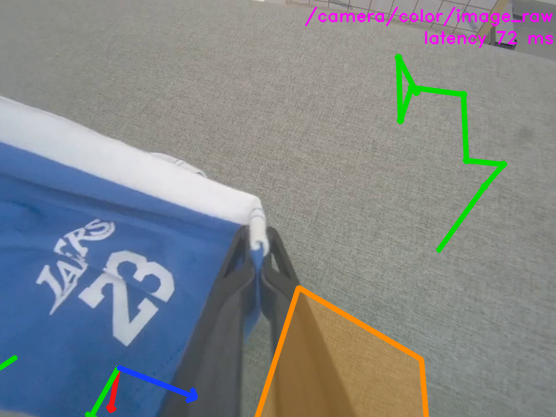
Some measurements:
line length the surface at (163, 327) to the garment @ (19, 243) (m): 0.09
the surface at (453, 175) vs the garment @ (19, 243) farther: surface at (453, 175)
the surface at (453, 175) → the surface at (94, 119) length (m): 0.25
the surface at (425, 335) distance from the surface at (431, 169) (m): 0.10
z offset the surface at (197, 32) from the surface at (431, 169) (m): 0.06
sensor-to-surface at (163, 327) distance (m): 0.12
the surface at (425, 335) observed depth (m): 0.15
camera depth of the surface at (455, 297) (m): 0.15
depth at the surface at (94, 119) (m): 0.20
